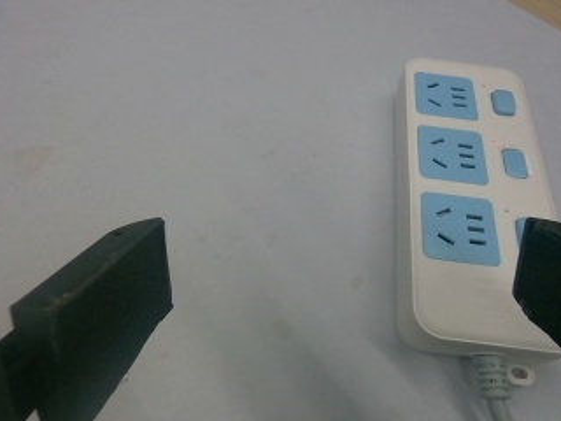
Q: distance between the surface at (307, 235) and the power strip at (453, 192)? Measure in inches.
2.9 inches
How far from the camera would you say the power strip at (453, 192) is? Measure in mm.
177 millimeters
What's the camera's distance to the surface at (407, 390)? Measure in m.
0.160 meters
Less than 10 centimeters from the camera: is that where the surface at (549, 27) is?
no
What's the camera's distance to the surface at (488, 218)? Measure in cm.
16.9 centimeters
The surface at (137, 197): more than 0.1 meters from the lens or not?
yes
